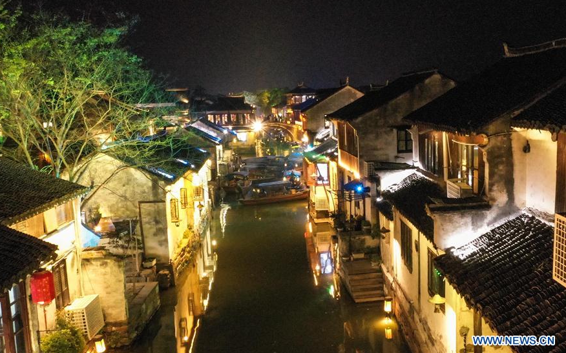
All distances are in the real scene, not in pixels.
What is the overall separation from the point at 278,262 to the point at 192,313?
7149 millimetres

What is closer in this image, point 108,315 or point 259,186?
point 108,315

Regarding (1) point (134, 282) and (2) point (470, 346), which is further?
(1) point (134, 282)

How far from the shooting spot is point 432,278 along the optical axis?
1393 cm

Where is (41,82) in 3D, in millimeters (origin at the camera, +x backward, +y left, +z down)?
(-18998, 9459, -3698)

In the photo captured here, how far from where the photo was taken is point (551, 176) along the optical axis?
1033 cm

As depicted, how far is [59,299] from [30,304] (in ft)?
6.28

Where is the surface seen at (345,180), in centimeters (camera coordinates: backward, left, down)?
(-3089, -402, 25)

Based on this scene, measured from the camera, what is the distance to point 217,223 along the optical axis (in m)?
36.8

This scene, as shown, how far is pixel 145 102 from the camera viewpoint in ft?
95.0

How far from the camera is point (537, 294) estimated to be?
331 inches

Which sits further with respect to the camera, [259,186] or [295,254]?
[259,186]

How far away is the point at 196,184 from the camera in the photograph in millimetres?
32032

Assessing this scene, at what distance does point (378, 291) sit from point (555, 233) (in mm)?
13184

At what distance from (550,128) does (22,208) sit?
12.0 metres

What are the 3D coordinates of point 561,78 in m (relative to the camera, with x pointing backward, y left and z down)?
(-10.80, -6.21, -2.19)

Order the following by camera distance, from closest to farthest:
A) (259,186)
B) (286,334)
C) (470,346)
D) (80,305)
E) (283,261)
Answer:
1. (470,346)
2. (80,305)
3. (286,334)
4. (283,261)
5. (259,186)

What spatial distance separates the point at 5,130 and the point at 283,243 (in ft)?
54.3

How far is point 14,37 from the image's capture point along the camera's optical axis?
18.9 meters

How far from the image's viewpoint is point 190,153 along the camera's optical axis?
34.9 metres

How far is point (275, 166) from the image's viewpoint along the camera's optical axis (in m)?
54.2

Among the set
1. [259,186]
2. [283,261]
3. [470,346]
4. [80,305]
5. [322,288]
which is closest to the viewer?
[470,346]

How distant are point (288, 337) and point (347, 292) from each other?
4.72m
